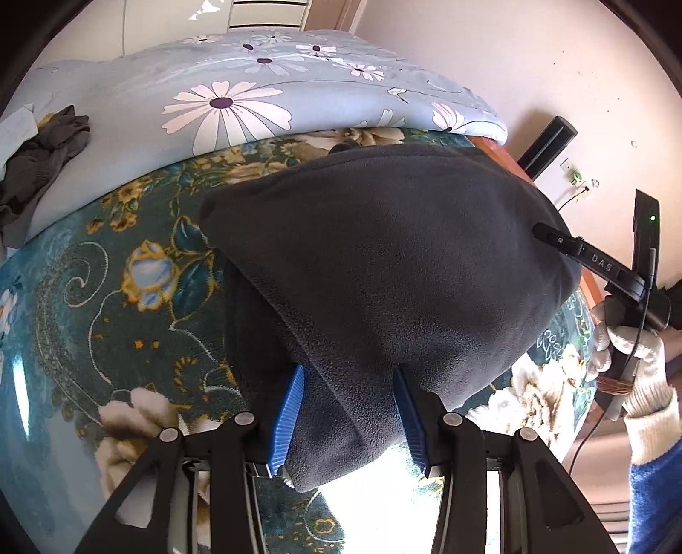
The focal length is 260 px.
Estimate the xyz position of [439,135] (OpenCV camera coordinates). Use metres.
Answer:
(0.204, -0.342, 0.462)

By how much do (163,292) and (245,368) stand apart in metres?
0.152

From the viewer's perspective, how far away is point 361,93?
1.185 ft

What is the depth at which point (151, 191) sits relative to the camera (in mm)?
252

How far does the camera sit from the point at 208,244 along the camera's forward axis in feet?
0.802

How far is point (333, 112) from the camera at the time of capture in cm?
33.8

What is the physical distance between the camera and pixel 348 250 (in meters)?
0.156

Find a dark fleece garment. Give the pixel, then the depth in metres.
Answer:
(384,264), 0.156 metres

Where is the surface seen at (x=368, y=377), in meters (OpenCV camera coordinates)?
(0.012, 0.042, 0.130)

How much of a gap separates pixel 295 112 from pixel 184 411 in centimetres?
39.5

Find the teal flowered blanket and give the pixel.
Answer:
(107,277)

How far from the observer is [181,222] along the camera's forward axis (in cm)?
24.7

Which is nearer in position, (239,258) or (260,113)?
(239,258)

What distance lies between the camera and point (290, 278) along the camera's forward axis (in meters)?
0.144

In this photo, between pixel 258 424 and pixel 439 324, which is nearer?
pixel 258 424

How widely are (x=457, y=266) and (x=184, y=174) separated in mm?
337

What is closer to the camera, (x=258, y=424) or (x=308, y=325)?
(x=258, y=424)

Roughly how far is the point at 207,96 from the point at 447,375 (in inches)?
19.37

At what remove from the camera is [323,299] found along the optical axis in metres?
0.142
